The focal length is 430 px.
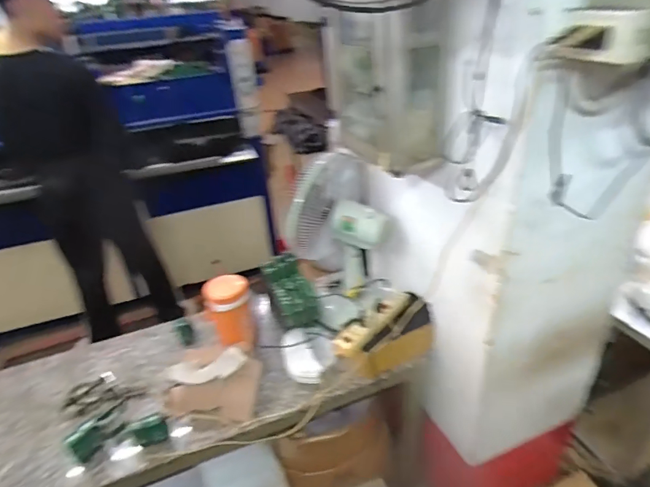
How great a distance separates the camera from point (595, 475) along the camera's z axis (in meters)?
1.634

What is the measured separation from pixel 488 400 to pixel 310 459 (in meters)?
0.772

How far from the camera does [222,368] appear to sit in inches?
47.47

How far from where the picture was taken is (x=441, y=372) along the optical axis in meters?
1.314

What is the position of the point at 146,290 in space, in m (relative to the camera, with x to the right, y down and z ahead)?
(-1.043, 0.275, 2.522)

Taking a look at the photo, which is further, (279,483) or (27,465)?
(279,483)

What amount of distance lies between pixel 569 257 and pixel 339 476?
3.912ft

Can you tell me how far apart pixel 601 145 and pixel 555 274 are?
314 mm

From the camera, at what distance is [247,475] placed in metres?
1.351

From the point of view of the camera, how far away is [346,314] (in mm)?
1520

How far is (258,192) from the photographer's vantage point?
263.1 cm

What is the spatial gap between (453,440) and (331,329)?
0.537 meters

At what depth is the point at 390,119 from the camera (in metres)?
0.883

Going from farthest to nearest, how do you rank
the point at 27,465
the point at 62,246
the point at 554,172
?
the point at 62,246 > the point at 27,465 > the point at 554,172

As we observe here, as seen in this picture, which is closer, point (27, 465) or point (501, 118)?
point (501, 118)

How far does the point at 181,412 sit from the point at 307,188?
0.735 meters

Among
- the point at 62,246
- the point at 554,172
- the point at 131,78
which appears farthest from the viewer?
the point at 131,78

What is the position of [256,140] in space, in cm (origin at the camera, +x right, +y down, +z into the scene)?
(-38.7, -58.5, 243.7)

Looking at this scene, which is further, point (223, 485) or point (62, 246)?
point (62, 246)

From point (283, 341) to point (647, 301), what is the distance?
1175 mm

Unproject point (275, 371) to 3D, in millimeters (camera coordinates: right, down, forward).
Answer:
(-152, 392, 1310)

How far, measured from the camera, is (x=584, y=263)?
1.059 meters

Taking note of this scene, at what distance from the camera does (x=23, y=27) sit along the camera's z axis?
5.031 ft
